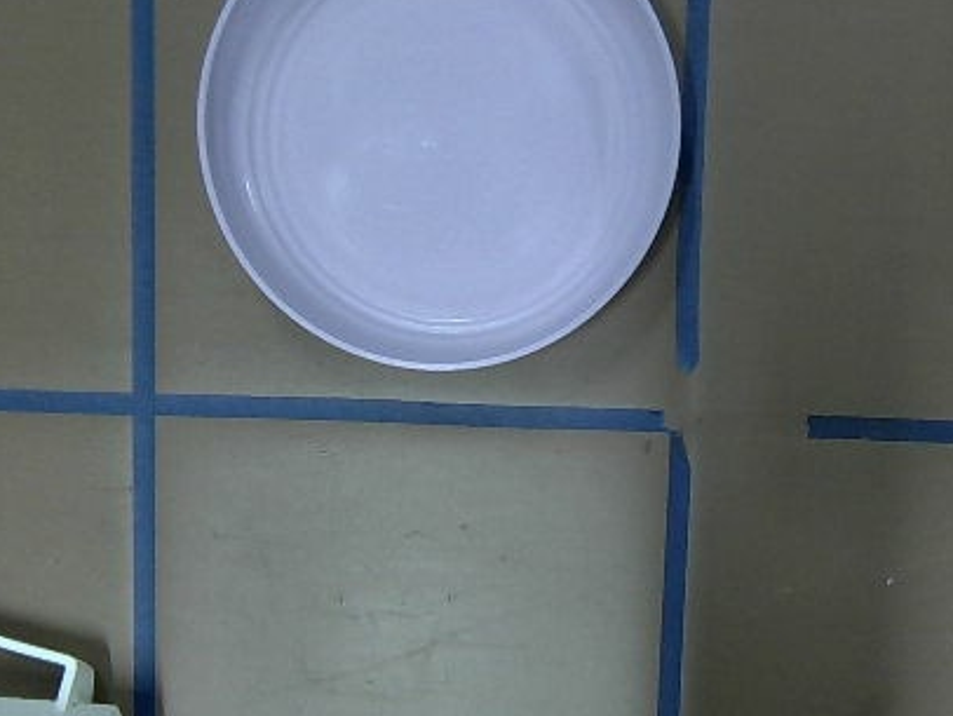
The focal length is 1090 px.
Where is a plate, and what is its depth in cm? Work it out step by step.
Location: (442, 88)
Edges: (200, 140), (677, 140)
Size in the image = 677 - 200 = 477 px
Real size ~ 19.9 cm
Distance from the camera = focal length * real size / size in the image = 1090 * 19.9 / 477 = 45.5 cm
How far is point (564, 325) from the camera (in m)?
0.458
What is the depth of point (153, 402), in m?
0.486
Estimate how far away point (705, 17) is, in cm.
46.8
